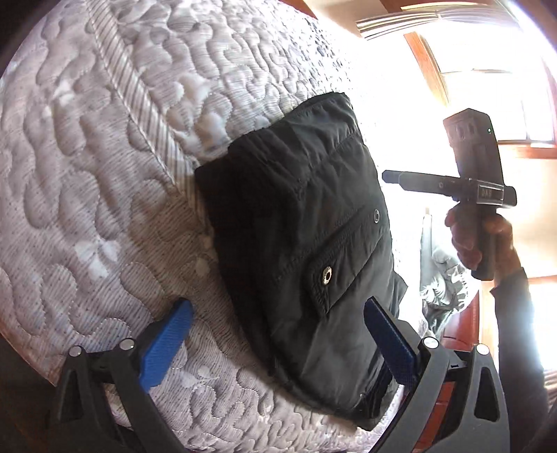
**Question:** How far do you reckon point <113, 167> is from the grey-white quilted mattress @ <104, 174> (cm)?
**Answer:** About 0.6 cm.

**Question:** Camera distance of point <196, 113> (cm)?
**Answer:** About 10.4 cm.

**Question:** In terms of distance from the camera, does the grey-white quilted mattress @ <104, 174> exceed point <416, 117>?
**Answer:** No.

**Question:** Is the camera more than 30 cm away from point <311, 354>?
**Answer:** No.

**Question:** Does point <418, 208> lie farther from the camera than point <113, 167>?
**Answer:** Yes.

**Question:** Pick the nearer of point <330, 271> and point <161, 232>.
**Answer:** Point <161, 232>.

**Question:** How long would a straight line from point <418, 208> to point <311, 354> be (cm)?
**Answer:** About 135.5 cm.

